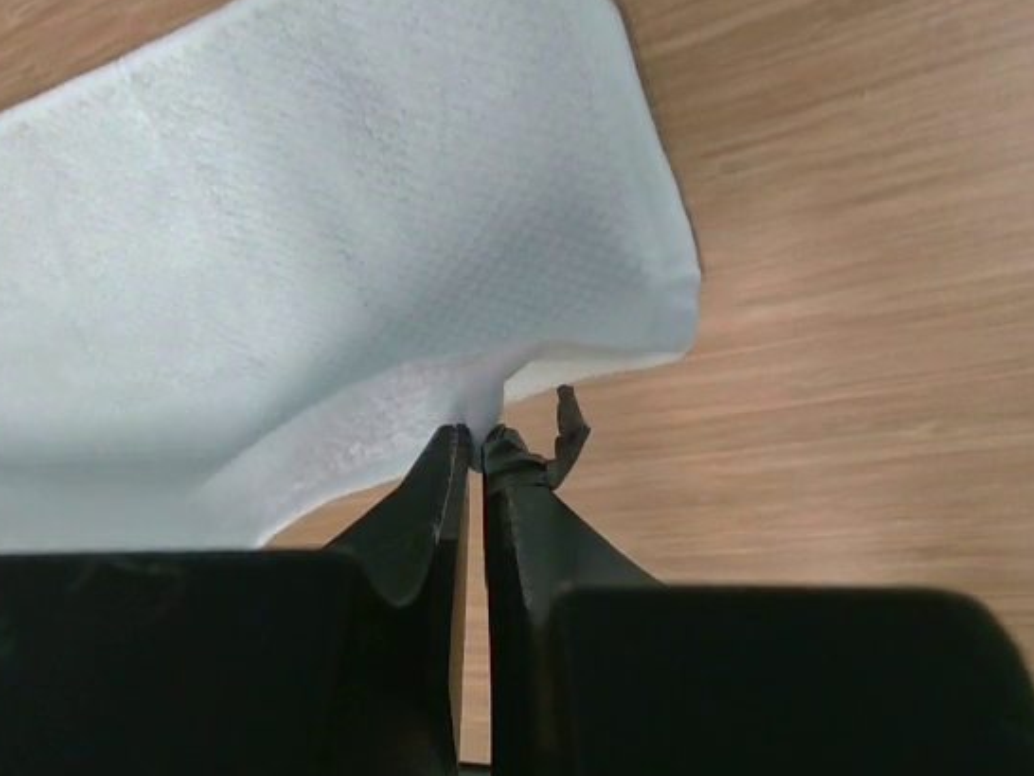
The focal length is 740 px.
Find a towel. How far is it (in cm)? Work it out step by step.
Pixel: (360, 211)
Edge pixels: (147, 46), (345, 490)
Size in the image = √((345 − 147)² + (490 − 46)²) = 486 px
Physical size ≈ 16.5 cm
Depth = focal length × physical size ÷ size in the image = 740 × 16.5 ÷ 486 = 25.1 cm
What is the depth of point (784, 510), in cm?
24.2
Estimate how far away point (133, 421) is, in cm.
32.8
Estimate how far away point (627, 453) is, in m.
0.251
